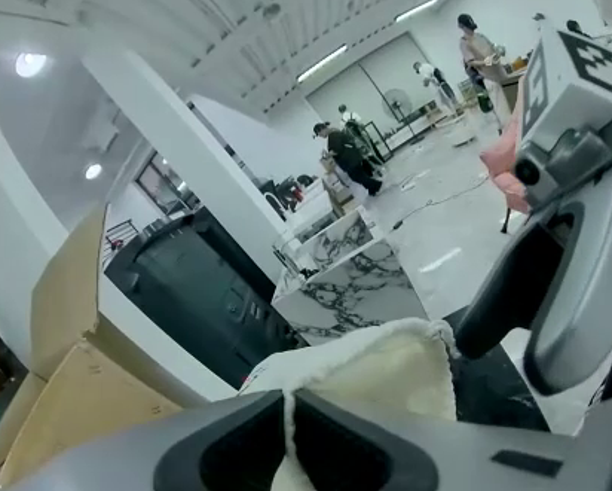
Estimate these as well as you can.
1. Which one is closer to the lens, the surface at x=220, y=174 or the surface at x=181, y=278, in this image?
The surface at x=181, y=278.
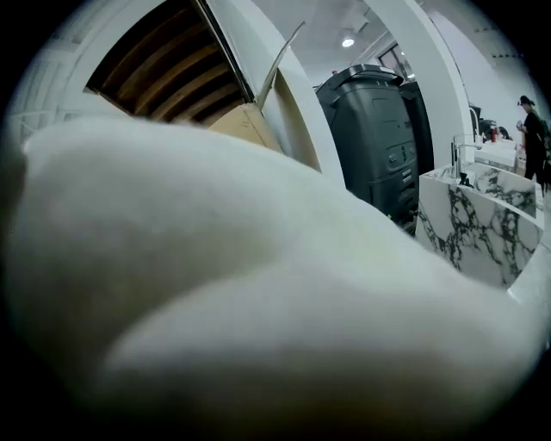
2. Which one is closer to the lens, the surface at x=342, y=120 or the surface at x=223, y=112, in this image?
The surface at x=342, y=120.
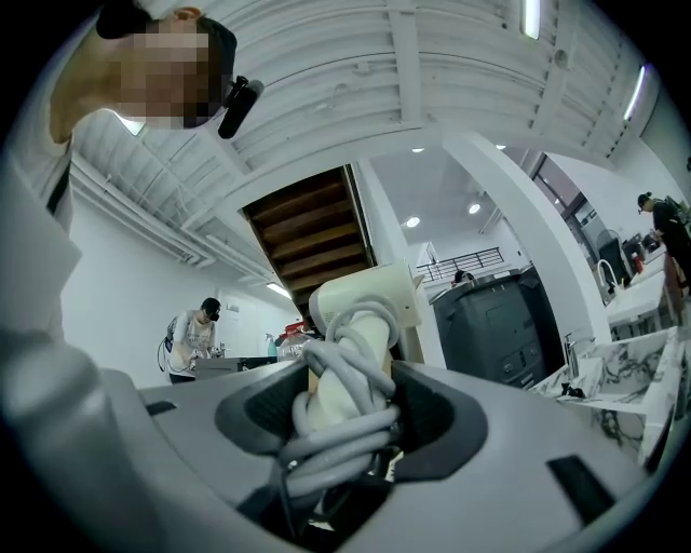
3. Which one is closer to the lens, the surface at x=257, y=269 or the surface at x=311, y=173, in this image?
The surface at x=311, y=173.
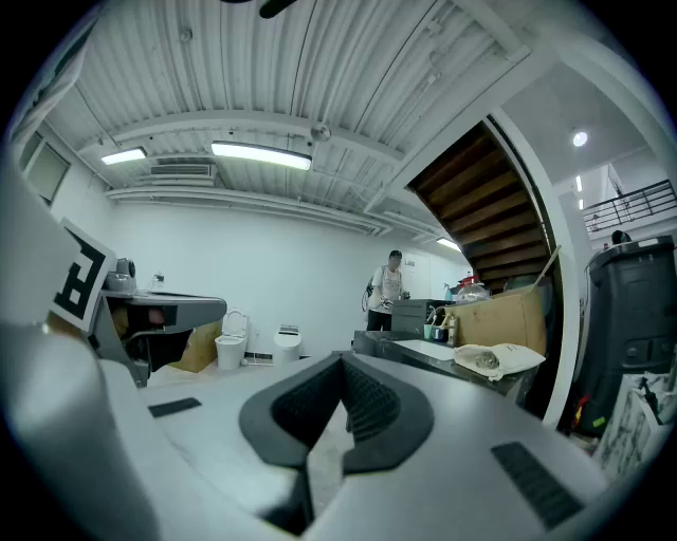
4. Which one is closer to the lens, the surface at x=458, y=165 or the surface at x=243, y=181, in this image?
The surface at x=458, y=165.
